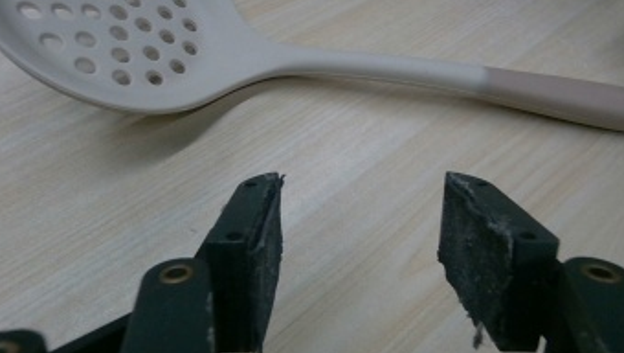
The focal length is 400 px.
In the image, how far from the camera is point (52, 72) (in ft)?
0.476

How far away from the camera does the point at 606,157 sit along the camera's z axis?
213 millimetres

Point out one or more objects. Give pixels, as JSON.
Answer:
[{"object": "skimmer", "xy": [98, 28]}]

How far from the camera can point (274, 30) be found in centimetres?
21.3

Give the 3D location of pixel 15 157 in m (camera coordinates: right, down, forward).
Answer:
(-0.112, -0.007, 0.156)

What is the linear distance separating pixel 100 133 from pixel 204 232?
0.061m

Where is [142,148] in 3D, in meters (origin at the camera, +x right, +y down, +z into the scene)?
(-0.070, -0.012, 0.167)

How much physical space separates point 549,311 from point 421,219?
10.6 cm

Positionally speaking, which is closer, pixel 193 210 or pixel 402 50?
pixel 193 210

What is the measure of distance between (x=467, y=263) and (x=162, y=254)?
10.9cm

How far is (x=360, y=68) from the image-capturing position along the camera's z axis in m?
0.201

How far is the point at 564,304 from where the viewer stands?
6.2 cm

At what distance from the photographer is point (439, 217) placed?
176 mm

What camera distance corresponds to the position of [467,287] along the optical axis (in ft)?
0.280

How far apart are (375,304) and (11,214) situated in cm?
13.6

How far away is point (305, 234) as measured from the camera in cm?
16.1

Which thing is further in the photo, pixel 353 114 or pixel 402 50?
pixel 402 50

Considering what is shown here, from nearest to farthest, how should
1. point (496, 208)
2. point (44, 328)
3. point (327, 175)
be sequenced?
point (496, 208) → point (44, 328) → point (327, 175)
